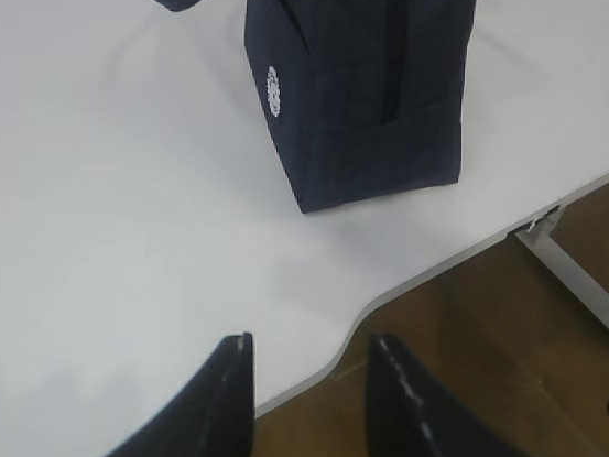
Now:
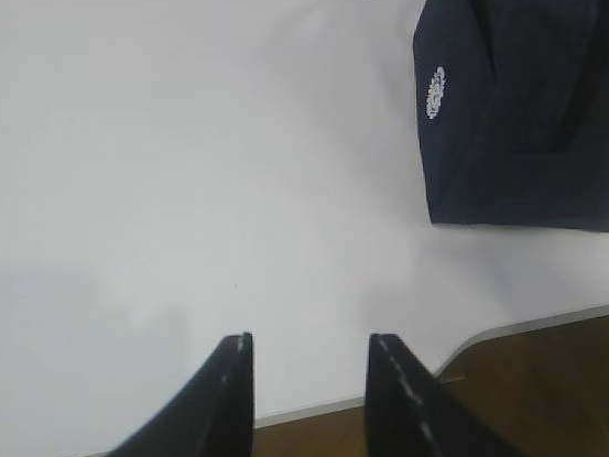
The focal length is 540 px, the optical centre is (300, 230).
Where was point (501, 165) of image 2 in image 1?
[346, 144]
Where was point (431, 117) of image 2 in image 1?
[275, 115]
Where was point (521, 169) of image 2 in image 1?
[365, 143]
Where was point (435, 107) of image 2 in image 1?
[276, 105]
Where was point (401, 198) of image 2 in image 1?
[270, 197]
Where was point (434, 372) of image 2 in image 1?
[338, 352]
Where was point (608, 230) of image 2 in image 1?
[456, 180]
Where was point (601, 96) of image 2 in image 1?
[411, 62]
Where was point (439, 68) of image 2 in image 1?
[270, 68]
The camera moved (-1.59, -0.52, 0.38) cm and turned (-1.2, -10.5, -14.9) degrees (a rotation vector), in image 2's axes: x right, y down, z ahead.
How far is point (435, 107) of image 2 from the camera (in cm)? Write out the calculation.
Match in image 1: (276, 105)
Lens distortion: small
With the camera's turn undone = (276, 105) rotated by (1.2, 10.5, 14.9) degrees = (410, 102)
Shift in x = 410 - 435 = -25 px
Pixels from centre = 410 - 300 = 110 px
Depth = (focal length · move right - pixels from centre · move ahead) / shift = (540 · (-1.59) - 110 · 0.38) / (-25) = (-858.6 - 41.8) / (-25) = -900.4 / (-25) = 36.0 cm
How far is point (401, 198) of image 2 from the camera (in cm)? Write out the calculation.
Match in image 1: (270, 197)
Lens distortion: small
With the camera's turn undone = (270, 197) rotated by (1.2, 10.5, 14.9) degrees = (379, 192)
Shift in x = 379 - 401 = -22 px
Pixels from centre = 379 - 300 = 79 px
Depth = (focal length · move right - pixels from centre · move ahead) / shift = (540 · (-1.59) - 79 · 0.38) / (-22) = (-858.6 - 30.02) / (-22) = -888.62 / (-22) = 40.4 cm
